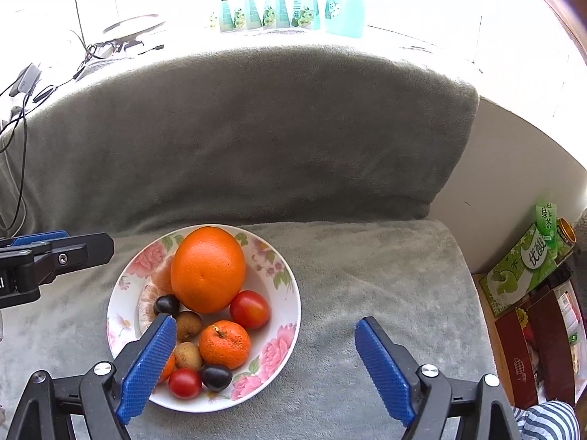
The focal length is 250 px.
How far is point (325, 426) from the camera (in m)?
0.165
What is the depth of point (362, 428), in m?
0.159
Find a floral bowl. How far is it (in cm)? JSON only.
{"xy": [270, 277], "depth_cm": 22.8}
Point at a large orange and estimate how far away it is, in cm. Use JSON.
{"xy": [209, 267], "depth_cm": 19.0}
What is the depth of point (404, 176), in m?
0.253
